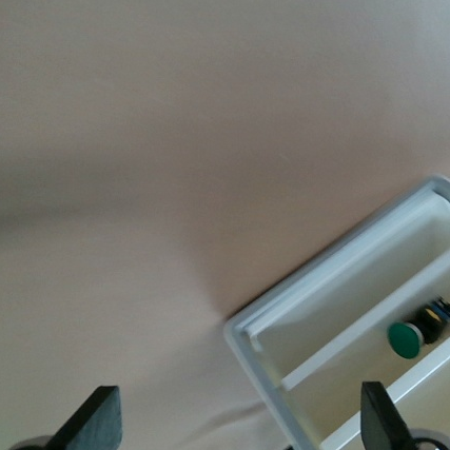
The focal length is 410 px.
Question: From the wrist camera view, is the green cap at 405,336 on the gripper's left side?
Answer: Nope.

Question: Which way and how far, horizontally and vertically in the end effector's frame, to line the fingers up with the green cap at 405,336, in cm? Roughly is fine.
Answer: Right: 15 centimeters and down: 6 centimeters.

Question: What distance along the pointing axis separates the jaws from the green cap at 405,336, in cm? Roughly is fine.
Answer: 26 centimeters.

